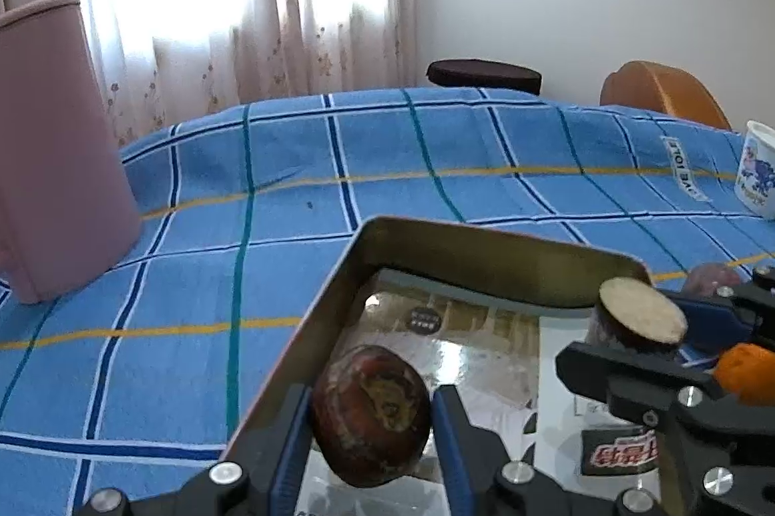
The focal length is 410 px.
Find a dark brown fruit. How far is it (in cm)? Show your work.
Position in the image: (370, 401)
Endpoints: (346, 352), (397, 477)
Size in the image = √((397 − 346)² + (477 − 352)²) = 135 px
True size ≈ 3.8 cm
Distance = focal length × true size / size in the image = 410 × 3.8 / 135 = 11.5 cm
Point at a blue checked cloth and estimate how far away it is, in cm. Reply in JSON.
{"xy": [122, 383], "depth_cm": 17.6}
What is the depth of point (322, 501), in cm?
13.6
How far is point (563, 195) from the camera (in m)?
0.316
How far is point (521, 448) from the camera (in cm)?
15.1
